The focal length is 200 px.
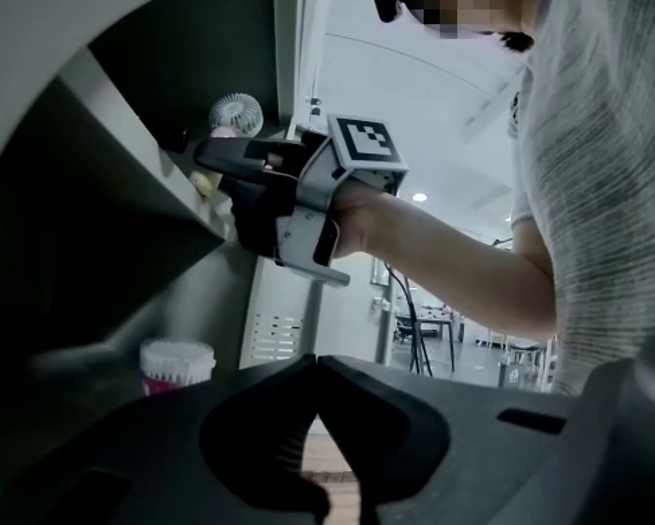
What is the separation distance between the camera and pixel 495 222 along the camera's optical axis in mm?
2930

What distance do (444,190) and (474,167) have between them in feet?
1.76

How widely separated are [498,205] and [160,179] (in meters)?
3.69

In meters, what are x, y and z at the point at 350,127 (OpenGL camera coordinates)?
(0.021, 0.119, -0.159)

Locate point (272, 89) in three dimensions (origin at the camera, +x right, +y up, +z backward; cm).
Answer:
(-8.6, 27.7, -26.0)

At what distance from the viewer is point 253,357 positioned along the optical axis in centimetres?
24.8

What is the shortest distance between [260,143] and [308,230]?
8.5 cm

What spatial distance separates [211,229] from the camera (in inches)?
8.67

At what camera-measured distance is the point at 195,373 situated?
11.4 centimetres

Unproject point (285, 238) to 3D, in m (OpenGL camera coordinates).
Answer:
(-0.032, 0.018, -0.152)

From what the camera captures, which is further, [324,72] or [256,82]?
[324,72]

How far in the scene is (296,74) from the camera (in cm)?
22.5

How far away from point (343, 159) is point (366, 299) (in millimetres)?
260

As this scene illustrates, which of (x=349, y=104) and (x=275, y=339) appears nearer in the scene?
(x=275, y=339)

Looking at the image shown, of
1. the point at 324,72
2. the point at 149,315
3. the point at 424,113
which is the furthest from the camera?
the point at 424,113

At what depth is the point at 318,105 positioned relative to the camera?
16.75 inches

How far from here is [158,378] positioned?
0.10 m

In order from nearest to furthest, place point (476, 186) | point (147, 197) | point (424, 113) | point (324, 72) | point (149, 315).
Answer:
point (147, 197)
point (149, 315)
point (324, 72)
point (424, 113)
point (476, 186)

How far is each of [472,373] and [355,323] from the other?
3667 millimetres

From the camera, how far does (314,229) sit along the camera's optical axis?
155mm

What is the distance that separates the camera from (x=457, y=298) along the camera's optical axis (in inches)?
6.86

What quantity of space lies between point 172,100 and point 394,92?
1.83 metres
